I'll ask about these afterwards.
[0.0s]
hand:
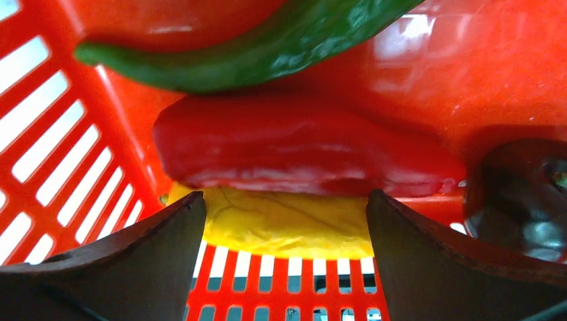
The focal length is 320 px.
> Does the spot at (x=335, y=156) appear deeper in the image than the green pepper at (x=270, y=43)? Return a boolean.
true
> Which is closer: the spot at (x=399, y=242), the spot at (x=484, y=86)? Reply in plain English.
Of the spot at (x=484, y=86) and the spot at (x=399, y=242), the one nearer the lens is the spot at (x=399, y=242).
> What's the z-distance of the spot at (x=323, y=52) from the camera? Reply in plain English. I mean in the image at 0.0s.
Along the camera's viewing axis, the spot at (x=323, y=52) is 0.107 meters out.
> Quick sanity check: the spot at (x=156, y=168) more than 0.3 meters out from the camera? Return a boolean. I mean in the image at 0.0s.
false
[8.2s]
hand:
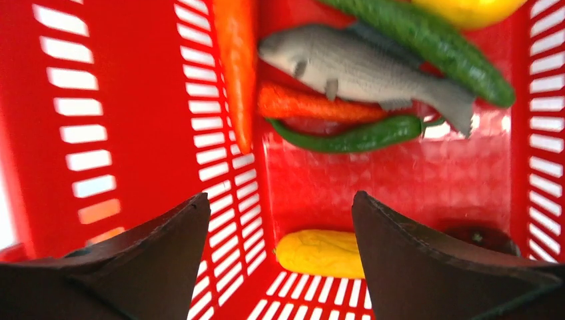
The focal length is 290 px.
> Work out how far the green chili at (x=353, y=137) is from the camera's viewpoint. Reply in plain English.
The green chili at (x=353, y=137) sits 0.269 meters from the camera.
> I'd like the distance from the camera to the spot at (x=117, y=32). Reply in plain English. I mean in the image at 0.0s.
The image puts the spot at (x=117, y=32) at a depth of 0.132 meters.
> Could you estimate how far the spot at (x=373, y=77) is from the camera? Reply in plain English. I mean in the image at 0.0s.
Along the camera's viewing axis, the spot at (x=373, y=77) is 0.140 meters out.
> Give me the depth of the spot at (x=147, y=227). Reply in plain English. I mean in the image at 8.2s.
The camera sees the spot at (x=147, y=227) at a depth of 0.095 meters.
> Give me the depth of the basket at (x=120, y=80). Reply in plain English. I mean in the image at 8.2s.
Along the camera's viewing axis, the basket at (x=120, y=80) is 0.180 meters out.
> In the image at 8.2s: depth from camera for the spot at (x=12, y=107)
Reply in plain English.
In camera coordinates, the spot at (x=12, y=107) has a depth of 0.132 meters.
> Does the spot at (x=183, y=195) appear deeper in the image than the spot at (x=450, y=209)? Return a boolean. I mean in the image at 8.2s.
false
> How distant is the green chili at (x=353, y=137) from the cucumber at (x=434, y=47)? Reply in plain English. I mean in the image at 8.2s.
The distance separating the cucumber at (x=434, y=47) and the green chili at (x=353, y=137) is roughly 0.097 meters.
